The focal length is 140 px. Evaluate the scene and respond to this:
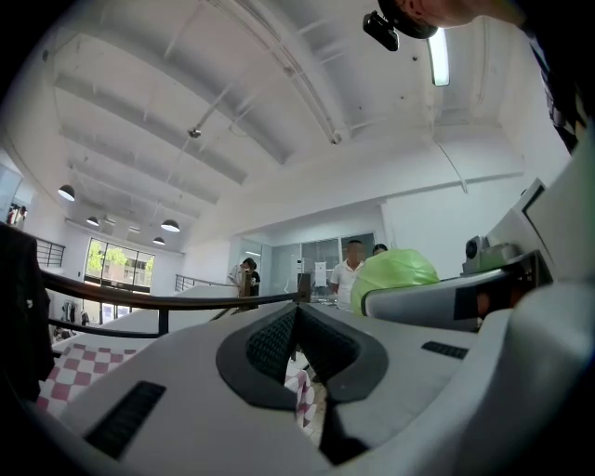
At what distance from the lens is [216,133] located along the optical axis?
7.344ft

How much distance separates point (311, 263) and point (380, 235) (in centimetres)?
208.8

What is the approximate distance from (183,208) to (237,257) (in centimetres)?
327.9

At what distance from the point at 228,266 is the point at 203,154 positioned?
2902 millimetres

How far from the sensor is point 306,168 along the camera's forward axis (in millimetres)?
2465

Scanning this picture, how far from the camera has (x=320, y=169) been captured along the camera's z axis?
2272 mm

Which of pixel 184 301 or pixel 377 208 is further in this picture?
pixel 377 208

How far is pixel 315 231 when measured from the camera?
4278mm

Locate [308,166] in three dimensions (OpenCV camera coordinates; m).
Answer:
(0.208, -1.294, 2.457)

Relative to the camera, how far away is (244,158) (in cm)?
297.6

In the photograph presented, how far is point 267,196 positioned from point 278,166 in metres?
0.753

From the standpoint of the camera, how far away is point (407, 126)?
1595mm

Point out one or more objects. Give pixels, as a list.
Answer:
- vegetable [394,270]

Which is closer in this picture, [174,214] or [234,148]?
[234,148]

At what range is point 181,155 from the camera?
8.370 ft

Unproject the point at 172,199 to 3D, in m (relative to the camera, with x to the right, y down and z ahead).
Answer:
(-4.501, -1.330, 4.012)

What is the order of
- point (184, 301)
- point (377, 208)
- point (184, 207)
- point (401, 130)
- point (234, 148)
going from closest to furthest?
point (184, 301) → point (401, 130) → point (234, 148) → point (377, 208) → point (184, 207)

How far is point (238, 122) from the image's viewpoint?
189.7 cm
